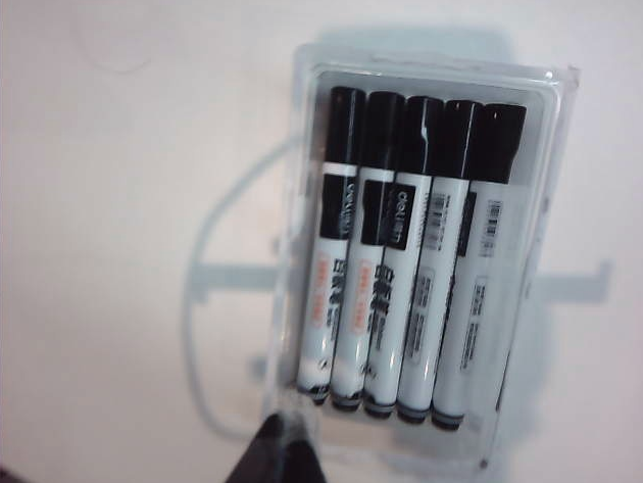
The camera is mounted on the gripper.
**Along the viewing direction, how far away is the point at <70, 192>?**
227mm, roughly.

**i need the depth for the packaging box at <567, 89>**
Roughly 195mm.

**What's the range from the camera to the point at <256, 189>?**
Looks like 217mm.

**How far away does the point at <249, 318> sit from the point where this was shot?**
230mm, roughly.

